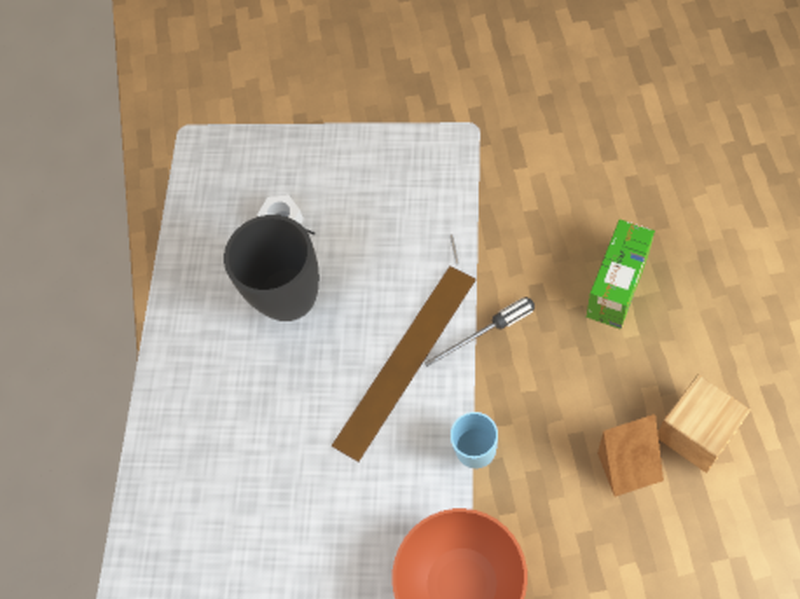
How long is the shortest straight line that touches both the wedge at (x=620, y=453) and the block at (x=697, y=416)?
0.9 centimetres
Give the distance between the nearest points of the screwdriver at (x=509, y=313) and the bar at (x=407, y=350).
0.6 centimetres
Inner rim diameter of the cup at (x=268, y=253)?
7.4 centimetres
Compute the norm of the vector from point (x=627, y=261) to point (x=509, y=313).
12.5 centimetres
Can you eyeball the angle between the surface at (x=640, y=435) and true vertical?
32 degrees
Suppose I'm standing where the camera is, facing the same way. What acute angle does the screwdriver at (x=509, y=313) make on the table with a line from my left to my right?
30 degrees
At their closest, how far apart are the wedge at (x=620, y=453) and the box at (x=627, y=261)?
11.0 centimetres
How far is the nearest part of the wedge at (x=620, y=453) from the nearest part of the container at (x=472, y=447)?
9.2 centimetres
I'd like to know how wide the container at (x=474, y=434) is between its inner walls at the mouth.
3.9 centimetres
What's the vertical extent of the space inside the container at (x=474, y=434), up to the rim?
4.0 centimetres
